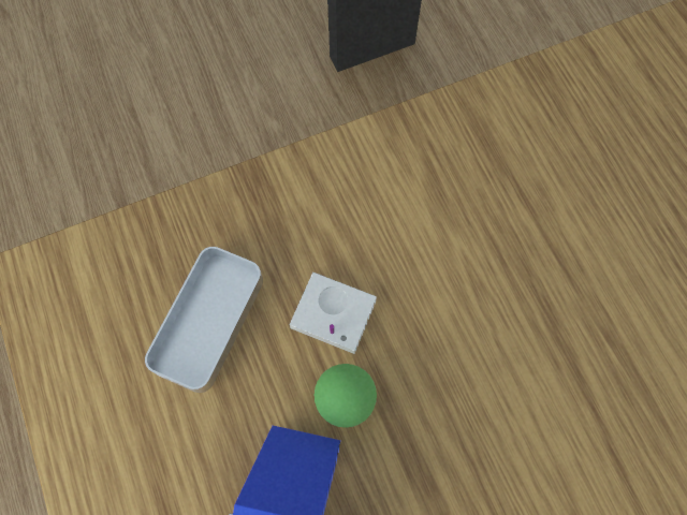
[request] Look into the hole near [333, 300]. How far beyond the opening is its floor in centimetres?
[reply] Roughly 0.5 centimeters
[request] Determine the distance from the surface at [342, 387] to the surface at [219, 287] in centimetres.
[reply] Roughly 20.5 centimeters
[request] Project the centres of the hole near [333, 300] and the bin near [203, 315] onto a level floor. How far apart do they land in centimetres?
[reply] Roughly 14.6 centimeters
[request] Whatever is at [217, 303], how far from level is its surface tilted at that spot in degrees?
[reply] Roughly 0°
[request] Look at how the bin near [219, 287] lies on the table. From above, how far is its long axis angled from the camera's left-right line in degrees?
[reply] Roughly 67°
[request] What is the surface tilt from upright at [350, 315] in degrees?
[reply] Roughly 89°
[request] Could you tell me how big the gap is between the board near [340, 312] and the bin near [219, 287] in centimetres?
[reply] Roughly 5.2 centimeters
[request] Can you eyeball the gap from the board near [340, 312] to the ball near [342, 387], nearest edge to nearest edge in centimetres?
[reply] Roughly 2.1 centimeters
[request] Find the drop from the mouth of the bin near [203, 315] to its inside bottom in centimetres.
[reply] Roughly 2.5 centimeters
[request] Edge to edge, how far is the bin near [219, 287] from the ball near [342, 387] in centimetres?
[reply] Roughly 11.0 centimeters
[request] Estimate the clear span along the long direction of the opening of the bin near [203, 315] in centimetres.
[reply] Roughly 15.3 centimeters
